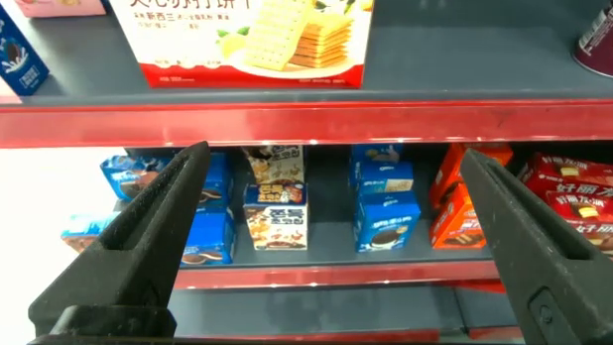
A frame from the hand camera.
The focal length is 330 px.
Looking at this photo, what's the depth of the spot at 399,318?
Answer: 87.9 centimeters.
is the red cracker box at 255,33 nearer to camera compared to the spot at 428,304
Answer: Yes.
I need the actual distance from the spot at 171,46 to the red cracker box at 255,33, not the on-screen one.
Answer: 7.6 centimeters.
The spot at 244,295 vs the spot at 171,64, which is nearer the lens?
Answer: The spot at 171,64.
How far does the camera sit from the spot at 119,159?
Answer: 66.2 centimeters.
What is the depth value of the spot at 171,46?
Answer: 28.4 centimeters.
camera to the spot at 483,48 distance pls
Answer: 36.1 centimeters.
